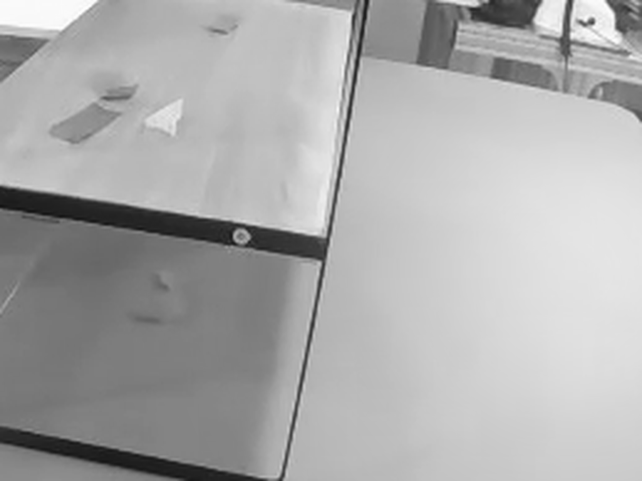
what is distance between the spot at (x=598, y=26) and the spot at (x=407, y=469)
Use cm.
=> 182.0
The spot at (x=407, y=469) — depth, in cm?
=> 50.6
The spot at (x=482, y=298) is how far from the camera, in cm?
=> 68.7
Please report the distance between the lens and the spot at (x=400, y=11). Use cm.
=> 324.4
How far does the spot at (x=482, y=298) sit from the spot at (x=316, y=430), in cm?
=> 21.6
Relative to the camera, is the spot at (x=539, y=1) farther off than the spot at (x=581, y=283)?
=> Yes.
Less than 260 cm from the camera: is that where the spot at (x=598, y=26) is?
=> Yes.
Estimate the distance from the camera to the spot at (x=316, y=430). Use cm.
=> 52.5
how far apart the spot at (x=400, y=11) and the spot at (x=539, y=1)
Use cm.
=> 116.1
